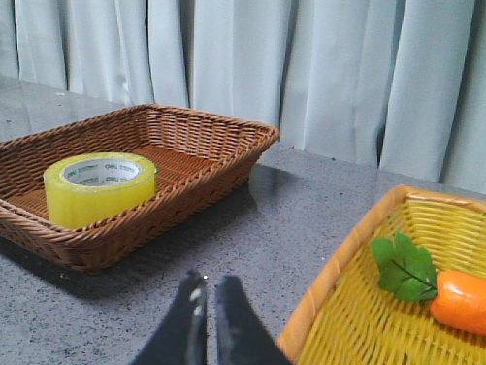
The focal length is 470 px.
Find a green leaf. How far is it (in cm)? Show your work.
Position in the image: (405, 264)
Endpoints: (397, 232), (412, 300)
Apparent size = √((412 − 397)² + (300 − 232)²) = 70 px
True size ≈ 5.2 cm
Distance = focal length × true size ÷ apparent size = 470 × 5.2 ÷ 70 = 34.9 cm
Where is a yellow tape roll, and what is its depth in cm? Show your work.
Position in the image: (90, 188)
Endpoints: (46, 196), (154, 179)
Apparent size = √((154 − 46)² + (196 − 179)²) = 109 px
True size ≈ 10.4 cm
Distance = focal length × true size ÷ apparent size = 470 × 10.4 ÷ 109 = 44.8 cm
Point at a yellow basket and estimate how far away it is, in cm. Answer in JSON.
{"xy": [374, 351], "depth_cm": 32.3}
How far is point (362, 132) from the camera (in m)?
0.65
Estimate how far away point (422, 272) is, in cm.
36.2
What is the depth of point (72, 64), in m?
1.03
